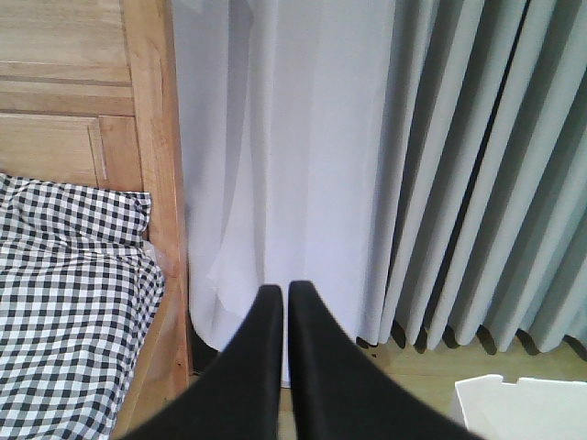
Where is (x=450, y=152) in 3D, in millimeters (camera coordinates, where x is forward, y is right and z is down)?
(1085, 394, -114)

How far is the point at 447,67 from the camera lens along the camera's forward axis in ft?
3.08

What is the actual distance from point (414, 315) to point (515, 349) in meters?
0.37

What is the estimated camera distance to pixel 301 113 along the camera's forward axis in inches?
35.44

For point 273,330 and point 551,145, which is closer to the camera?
point 273,330

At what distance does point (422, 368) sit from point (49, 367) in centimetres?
103.1

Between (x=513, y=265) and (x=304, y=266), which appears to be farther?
(x=513, y=265)

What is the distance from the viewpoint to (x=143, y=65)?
753 millimetres

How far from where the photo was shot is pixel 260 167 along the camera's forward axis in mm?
905

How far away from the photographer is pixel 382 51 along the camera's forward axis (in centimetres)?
85.2

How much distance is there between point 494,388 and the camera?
70.3cm

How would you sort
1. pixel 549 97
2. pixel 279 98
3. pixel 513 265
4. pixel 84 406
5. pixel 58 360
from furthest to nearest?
pixel 513 265
pixel 549 97
pixel 279 98
pixel 58 360
pixel 84 406

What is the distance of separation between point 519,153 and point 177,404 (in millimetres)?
1162

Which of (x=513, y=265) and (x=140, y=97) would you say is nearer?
(x=140, y=97)

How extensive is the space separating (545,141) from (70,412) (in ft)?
3.44

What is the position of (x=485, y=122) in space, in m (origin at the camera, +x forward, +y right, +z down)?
(1.002, 0.439, -0.171)

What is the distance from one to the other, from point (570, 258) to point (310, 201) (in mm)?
763

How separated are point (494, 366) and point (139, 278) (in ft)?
3.51

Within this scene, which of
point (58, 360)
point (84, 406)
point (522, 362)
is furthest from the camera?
point (522, 362)

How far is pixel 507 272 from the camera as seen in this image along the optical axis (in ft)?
4.19

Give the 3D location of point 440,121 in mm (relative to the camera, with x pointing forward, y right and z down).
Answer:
(1006, 343, -174)

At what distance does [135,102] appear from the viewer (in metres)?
0.78

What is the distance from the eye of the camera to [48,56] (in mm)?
751
